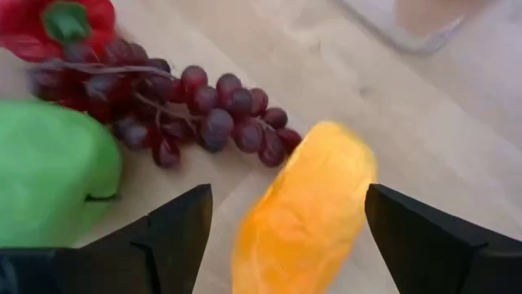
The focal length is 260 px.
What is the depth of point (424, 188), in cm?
17.2
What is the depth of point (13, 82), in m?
0.20
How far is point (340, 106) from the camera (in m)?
0.19
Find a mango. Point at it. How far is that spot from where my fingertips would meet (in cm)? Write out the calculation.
Where the fingertips would meet: pixel (288, 193), depth ≈ 10.9 cm
Mango: pixel (306, 207), depth ≈ 12.3 cm
Ahead = object depth - fingertip depth = 12.3 - 10.9 = 1.4 cm
Right of the fingertips ≈ 1.0 cm
Down from the fingertips ≈ 0.9 cm
Distance = √(ahead² + right² + down²) = √(1.4² + 1.0² + 0.9²) = 1.9 cm
